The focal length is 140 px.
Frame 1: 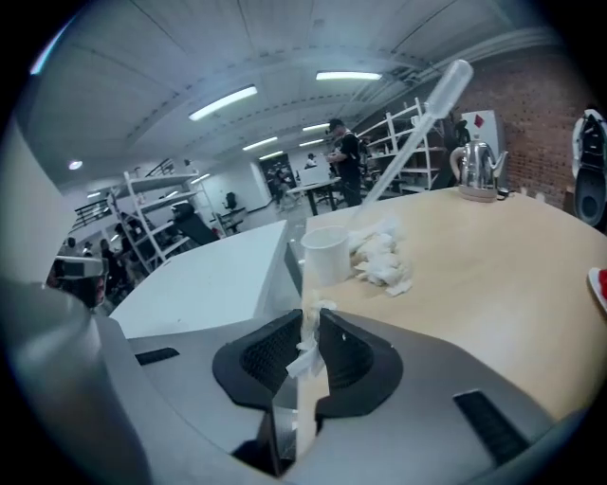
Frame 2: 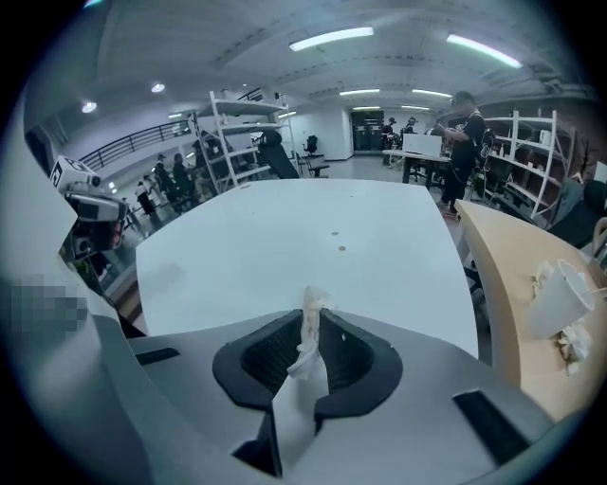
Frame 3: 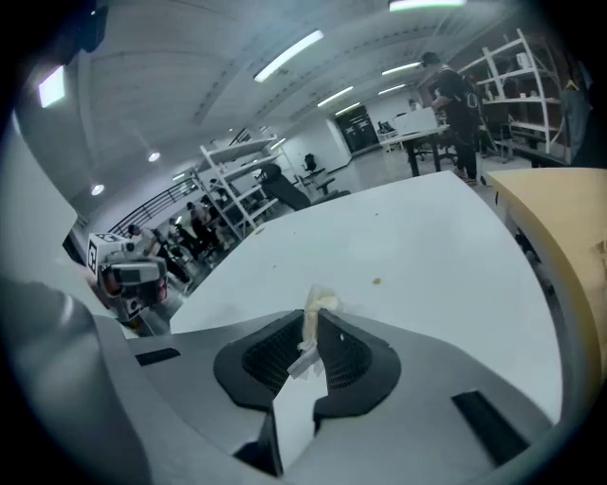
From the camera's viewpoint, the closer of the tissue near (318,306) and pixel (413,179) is the tissue near (318,306).
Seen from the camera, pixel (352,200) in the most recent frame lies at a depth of 0.40 metres.
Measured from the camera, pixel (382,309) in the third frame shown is 0.13 metres away.
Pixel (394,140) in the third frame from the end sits 2.67 metres from the camera.
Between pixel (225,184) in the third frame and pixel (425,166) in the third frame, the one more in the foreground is pixel (225,184) in the third frame.
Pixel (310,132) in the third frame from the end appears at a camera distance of 4.90 metres.
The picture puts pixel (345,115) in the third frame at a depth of 4.88 metres.
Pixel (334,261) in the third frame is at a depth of 0.23 metres.
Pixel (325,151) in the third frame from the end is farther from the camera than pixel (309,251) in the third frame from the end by 5.14 metres.
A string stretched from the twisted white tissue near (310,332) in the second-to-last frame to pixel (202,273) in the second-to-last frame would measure 0.19 metres.
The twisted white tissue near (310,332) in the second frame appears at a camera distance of 0.10 metres.
